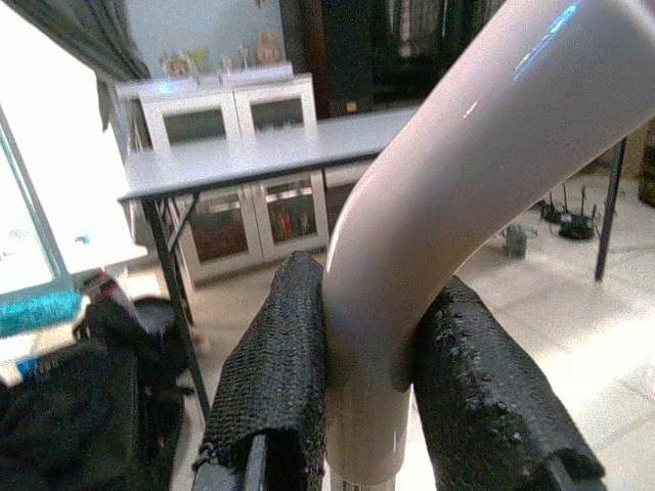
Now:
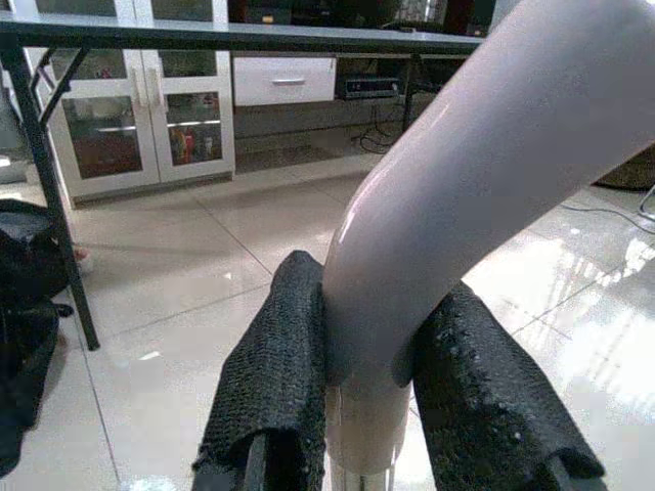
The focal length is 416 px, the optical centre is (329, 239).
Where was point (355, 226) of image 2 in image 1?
moved
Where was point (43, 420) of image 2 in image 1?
out of view
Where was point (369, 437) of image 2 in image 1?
on the gripper
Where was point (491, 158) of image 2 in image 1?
moved
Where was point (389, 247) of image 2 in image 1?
moved
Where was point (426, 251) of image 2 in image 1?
moved
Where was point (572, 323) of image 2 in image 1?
out of view
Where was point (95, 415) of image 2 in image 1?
out of view
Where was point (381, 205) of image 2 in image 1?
moved
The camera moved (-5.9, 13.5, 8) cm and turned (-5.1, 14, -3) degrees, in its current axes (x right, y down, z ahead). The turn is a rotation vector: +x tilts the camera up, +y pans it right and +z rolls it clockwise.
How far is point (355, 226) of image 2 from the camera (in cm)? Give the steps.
Match in image 1: it moved, so can't triangulate
Estimated depth ≈ 6.9 cm
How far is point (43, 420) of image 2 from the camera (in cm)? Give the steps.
Match in image 1: out of view, so can't triangulate
Estimated depth ≈ 78.1 cm
